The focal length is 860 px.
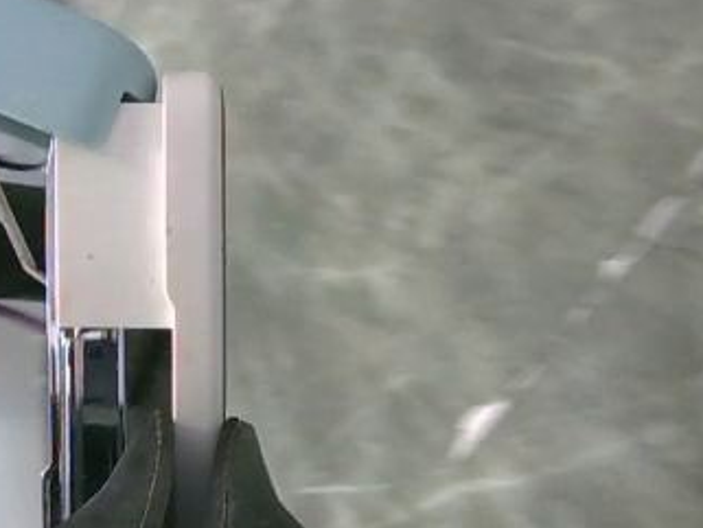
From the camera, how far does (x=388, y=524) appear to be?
25.0cm

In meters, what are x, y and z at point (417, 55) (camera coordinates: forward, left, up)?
(0.262, -0.018, 0.060)

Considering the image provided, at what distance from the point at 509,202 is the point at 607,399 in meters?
0.057

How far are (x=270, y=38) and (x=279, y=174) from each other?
0.184 ft

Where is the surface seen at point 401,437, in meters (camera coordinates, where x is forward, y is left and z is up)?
(0.250, -0.014, -0.050)

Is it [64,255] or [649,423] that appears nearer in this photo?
[64,255]

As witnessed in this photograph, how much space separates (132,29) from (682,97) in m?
0.356

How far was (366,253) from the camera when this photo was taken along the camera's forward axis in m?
0.273

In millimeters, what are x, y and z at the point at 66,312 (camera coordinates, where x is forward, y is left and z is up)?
(135, 46, -8)

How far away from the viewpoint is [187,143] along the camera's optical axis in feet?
0.457

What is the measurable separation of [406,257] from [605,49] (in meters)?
0.080

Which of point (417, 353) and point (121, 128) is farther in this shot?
point (417, 353)

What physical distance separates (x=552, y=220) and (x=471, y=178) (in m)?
0.031

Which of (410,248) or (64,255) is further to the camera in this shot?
(410,248)

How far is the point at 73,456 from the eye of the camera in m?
0.137

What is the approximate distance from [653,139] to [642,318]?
0.038 m

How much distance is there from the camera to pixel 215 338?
139mm

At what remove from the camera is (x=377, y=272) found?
26.8 cm

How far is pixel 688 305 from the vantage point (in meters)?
0.182

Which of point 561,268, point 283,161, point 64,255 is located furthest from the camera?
point 283,161

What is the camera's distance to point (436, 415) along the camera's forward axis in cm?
23.9

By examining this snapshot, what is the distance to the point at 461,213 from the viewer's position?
0.240 m

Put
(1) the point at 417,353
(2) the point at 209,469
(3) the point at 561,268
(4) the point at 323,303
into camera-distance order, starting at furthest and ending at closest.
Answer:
(4) the point at 323,303
(1) the point at 417,353
(3) the point at 561,268
(2) the point at 209,469
